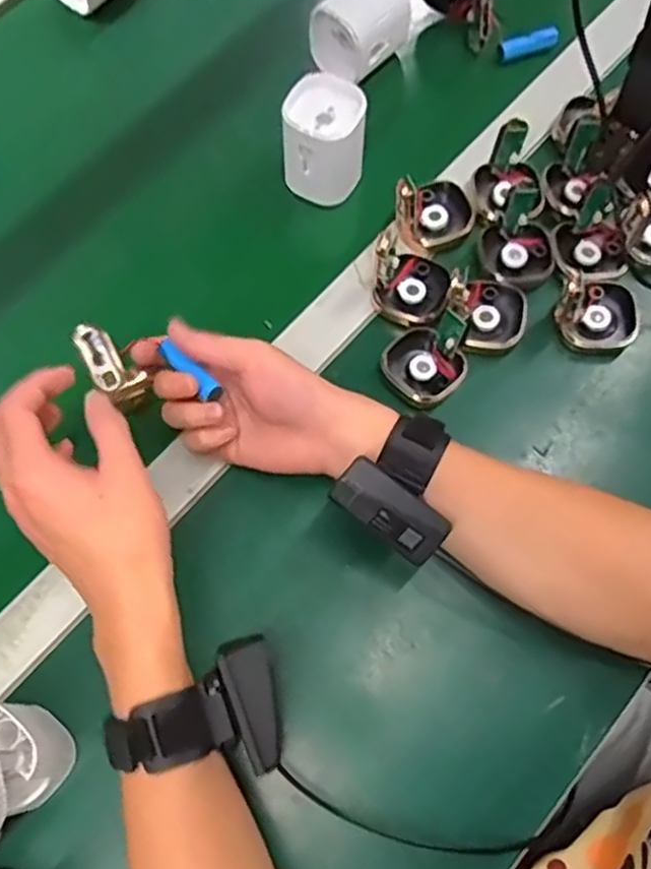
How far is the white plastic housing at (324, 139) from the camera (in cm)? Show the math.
Edges: (327, 72), (317, 205)
Actual span ≈ 10.0 cm
Span in pixels = √((327 - 317)² + (205 - 72)²) = 133 px
Focal length ≈ 670 px
Depth = focal length · actual span / span in pixels = 670 · 10.0 / 133 = 50.4 cm
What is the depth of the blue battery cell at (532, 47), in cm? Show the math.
Edges: (498, 53), (560, 35)
Actual span ≈ 5.3 cm
Span in pixels = √((560 - 498)² + (53 - 35)²) = 65 px
Depth = focal length · actual span / span in pixels = 670 · 5.3 / 65 = 54.6 cm
